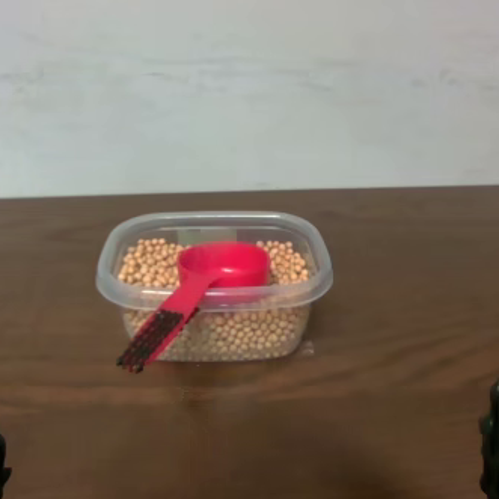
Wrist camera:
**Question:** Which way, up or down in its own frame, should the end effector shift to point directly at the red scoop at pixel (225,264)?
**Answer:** down

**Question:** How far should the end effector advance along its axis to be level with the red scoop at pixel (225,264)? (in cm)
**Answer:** approximately 23.0 cm

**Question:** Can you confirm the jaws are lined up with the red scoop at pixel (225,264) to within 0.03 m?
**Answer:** no

